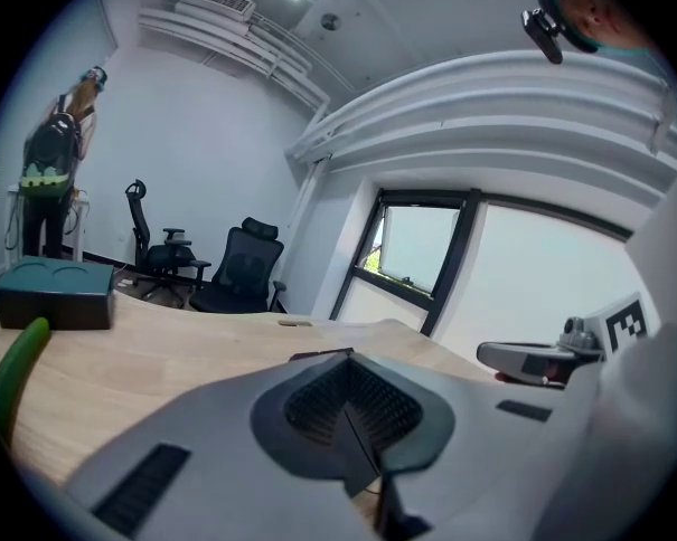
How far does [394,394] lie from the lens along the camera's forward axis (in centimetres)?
6.5

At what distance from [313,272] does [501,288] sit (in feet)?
5.005

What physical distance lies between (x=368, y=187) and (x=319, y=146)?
704 millimetres

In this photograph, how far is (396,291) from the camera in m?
1.269

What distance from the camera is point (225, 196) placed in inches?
64.82

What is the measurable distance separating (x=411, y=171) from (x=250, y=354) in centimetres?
139.5

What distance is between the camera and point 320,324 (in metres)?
0.562

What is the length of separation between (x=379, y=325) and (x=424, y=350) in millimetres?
227

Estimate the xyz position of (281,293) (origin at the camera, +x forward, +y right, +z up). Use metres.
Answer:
(2.121, -0.739, -0.296)

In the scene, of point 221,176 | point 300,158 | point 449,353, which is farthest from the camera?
point 300,158

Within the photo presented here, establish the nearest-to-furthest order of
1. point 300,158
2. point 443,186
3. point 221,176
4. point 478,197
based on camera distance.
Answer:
1. point 478,197
2. point 443,186
3. point 221,176
4. point 300,158

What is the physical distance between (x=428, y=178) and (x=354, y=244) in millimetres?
853

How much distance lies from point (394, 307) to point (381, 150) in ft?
4.522

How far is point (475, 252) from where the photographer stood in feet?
3.058

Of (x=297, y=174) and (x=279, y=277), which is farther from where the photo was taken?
(x=297, y=174)

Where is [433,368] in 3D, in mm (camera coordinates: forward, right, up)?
(473, 317, -331)

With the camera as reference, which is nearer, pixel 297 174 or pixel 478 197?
pixel 478 197

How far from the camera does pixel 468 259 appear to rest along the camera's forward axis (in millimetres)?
954

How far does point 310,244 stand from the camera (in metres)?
1.846

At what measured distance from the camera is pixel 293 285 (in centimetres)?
191.1

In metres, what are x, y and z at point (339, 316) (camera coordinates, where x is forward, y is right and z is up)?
(1.697, 0.010, -0.478)

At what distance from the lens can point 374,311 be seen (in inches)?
56.01

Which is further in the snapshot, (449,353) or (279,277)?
(279,277)
